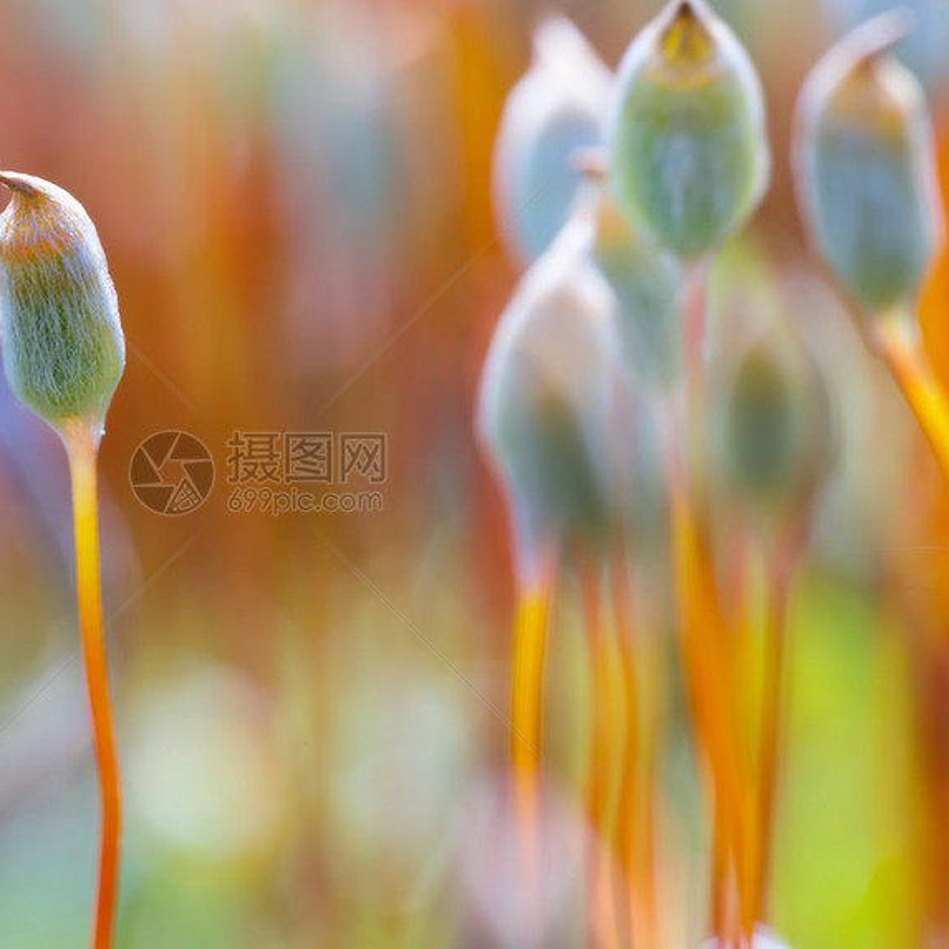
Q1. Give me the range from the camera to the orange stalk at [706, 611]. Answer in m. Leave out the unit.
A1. 0.03

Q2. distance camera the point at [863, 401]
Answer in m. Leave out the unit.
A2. 0.03

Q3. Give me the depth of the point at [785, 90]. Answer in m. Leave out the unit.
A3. 0.03

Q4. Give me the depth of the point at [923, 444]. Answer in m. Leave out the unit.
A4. 0.03

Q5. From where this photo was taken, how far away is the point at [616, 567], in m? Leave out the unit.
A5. 0.03

